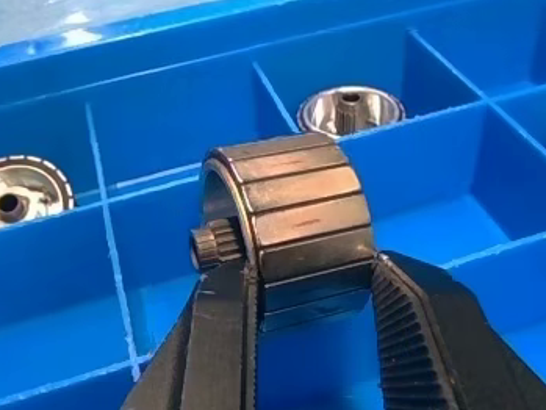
From this vantage point, how far off is the spot at pixel x=3, y=240? Tell me briefly.
14.1 centimetres.
What is the depth value of the spot at pixel x=440, y=399? Tell me briefly.
Approximately 6.9 centimetres.
Now determine: the spot at pixel x=3, y=360 or the spot at pixel x=155, y=376, which is farther from the camera? Tell me briefly.
The spot at pixel x=3, y=360, by depth.
Depth comparison between the spot at pixel x=36, y=172 and the spot at pixel x=488, y=385: which is farther? Tell me briefly.
The spot at pixel x=36, y=172 lies farther out.
How far apart, point to point, are the spot at pixel x=79, y=212 and the spot at pixel x=3, y=360? Tell me briefly.
~4.5 centimetres
